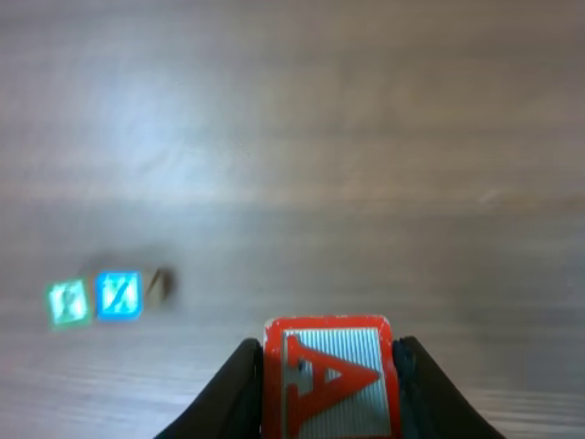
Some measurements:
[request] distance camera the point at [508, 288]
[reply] approx. 25.2cm
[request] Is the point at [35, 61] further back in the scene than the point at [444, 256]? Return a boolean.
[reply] true
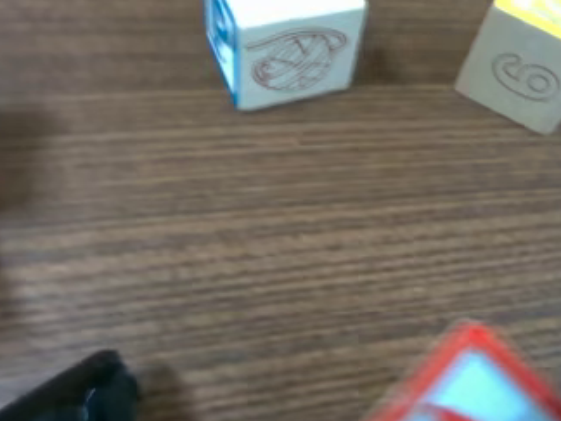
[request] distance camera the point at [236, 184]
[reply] approx. 13.3cm
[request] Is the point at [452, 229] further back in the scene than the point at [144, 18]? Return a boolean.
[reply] false
